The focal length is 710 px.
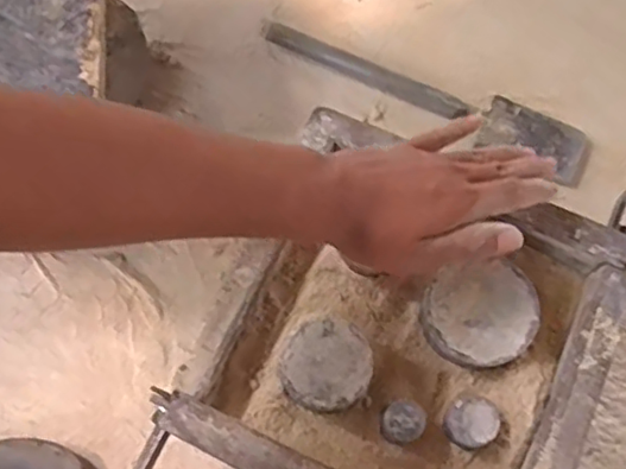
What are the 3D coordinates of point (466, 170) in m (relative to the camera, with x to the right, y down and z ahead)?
(0.094, -0.039, 0.430)

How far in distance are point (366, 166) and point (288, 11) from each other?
31.5 cm

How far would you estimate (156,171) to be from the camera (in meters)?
0.305

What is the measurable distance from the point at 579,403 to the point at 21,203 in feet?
1.121

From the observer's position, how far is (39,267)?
58.4 centimetres

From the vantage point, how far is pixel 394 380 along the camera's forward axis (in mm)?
465

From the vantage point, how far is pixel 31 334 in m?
0.562

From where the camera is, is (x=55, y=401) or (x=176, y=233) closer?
(x=176, y=233)

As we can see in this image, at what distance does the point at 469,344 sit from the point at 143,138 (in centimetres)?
25.6

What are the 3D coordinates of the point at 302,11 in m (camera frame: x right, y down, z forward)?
(-0.010, -0.211, 0.669)

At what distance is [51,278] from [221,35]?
0.266m

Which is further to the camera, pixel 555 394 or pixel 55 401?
pixel 55 401

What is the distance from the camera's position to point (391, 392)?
0.462 m

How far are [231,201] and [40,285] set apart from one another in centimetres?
30.6

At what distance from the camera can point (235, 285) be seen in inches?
18.17

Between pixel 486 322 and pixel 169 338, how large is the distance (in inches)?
9.98

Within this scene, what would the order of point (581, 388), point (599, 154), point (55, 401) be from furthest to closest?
1. point (599, 154)
2. point (55, 401)
3. point (581, 388)

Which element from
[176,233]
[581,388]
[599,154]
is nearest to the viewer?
[176,233]

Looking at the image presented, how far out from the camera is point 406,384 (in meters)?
0.464

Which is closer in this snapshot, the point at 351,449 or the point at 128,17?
the point at 351,449

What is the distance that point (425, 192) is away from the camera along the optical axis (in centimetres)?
40.8

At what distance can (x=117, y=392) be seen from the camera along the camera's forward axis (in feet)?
1.818

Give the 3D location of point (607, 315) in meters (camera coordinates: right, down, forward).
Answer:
(0.191, 0.052, 0.454)
